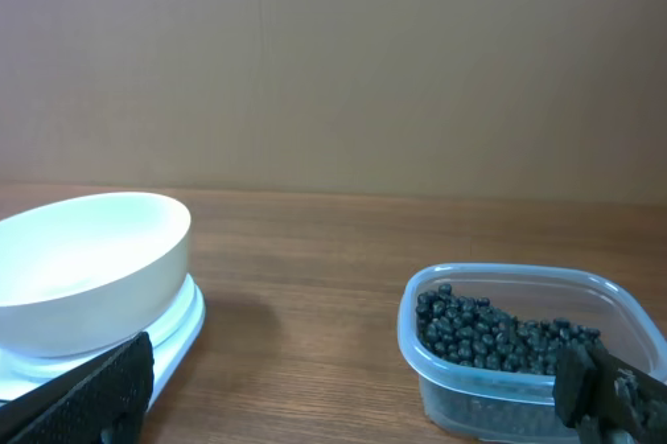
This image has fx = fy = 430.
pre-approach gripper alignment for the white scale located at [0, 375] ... left by 26.0 centimetres; down by 16.6 centimetres
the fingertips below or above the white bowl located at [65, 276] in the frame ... below
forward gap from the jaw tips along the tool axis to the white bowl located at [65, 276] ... 23.8 centimetres
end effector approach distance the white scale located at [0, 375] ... 15.2 centimetres
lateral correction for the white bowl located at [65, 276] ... left
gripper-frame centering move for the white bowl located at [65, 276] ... left by 26.0 centimetres; down by 14.0 centimetres
